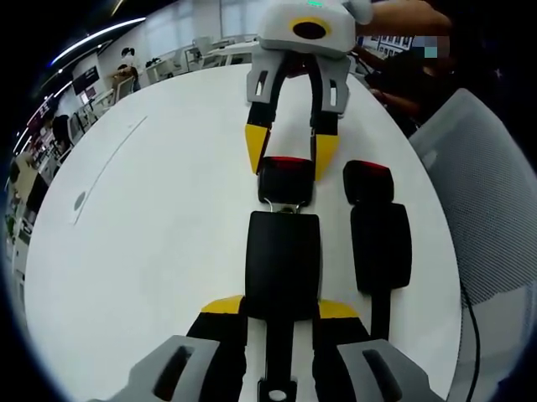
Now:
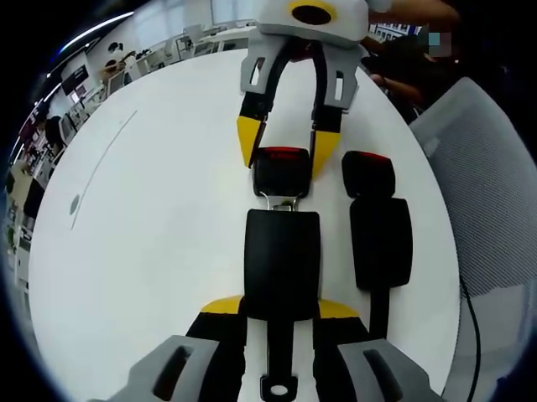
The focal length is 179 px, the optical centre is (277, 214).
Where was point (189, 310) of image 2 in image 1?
[188, 309]
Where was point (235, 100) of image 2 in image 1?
[241, 111]
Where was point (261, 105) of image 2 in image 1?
[266, 114]
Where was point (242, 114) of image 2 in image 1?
[249, 122]
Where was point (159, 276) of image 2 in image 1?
[160, 275]
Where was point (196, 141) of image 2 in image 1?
[203, 149]
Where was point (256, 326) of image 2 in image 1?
[256, 327]
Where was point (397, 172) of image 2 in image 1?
[395, 180]
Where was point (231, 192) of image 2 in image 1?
[235, 196]
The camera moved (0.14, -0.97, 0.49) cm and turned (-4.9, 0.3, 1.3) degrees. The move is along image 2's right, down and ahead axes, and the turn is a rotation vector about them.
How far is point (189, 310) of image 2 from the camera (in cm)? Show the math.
Match in image 1: (188, 309)
Lens distortion: too large to triangulate
Estimated depth ≈ 11.9 cm
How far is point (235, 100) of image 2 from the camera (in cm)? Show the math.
Match in image 1: (241, 111)
Lens distortion: too large to triangulate
Estimated depth ≈ 23.5 cm
